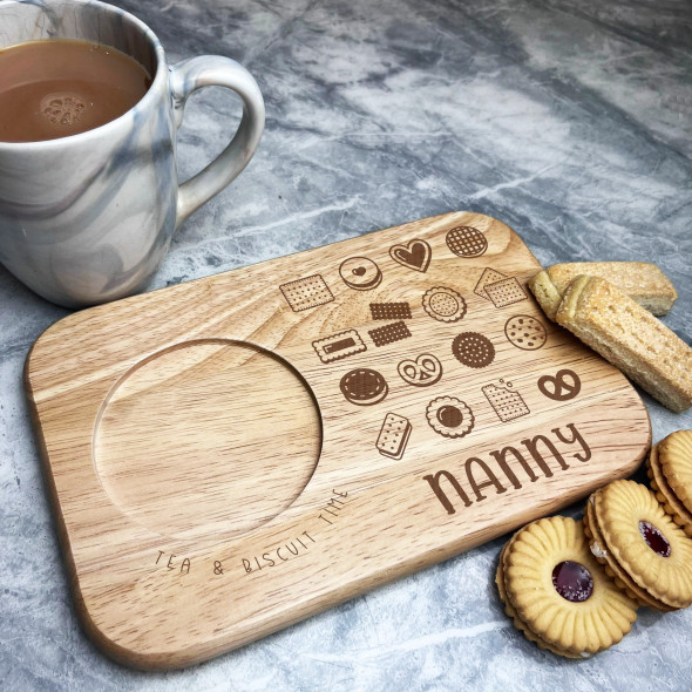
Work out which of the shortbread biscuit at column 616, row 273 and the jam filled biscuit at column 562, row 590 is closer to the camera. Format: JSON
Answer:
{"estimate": "jam filled biscuit"}
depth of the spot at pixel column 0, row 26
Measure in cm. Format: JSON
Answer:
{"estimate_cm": 45.4}
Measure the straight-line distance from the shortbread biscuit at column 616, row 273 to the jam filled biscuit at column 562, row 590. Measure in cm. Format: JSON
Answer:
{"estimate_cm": 15.4}
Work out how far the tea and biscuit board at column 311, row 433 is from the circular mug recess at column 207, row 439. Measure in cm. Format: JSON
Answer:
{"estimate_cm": 4.1}
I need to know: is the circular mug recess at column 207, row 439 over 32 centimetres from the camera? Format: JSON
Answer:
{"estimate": true}
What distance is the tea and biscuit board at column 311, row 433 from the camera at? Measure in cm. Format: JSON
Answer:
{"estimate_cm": 45.7}
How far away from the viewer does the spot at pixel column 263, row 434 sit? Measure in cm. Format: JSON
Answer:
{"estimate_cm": 45.5}
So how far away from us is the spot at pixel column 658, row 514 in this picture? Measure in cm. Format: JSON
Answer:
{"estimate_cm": 44.0}
